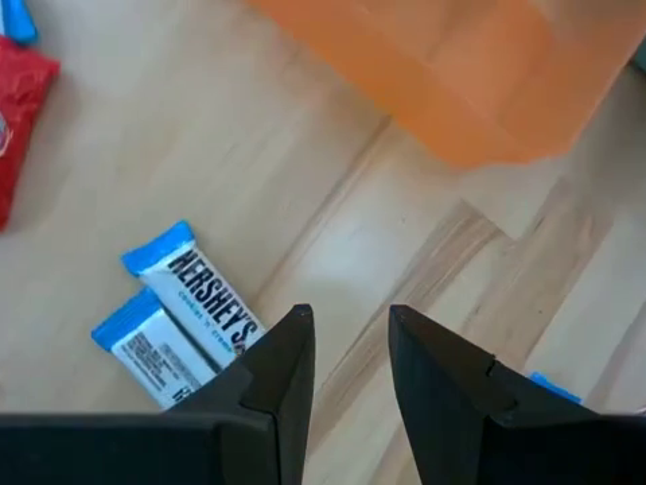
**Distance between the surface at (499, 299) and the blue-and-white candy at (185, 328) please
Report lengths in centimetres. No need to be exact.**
17

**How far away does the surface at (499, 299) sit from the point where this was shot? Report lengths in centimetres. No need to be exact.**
24

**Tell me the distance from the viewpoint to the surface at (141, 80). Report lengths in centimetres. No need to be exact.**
21

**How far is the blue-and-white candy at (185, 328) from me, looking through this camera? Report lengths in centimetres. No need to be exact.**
20

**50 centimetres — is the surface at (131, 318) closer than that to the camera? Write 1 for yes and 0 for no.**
1

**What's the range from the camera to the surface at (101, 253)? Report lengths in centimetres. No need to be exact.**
20

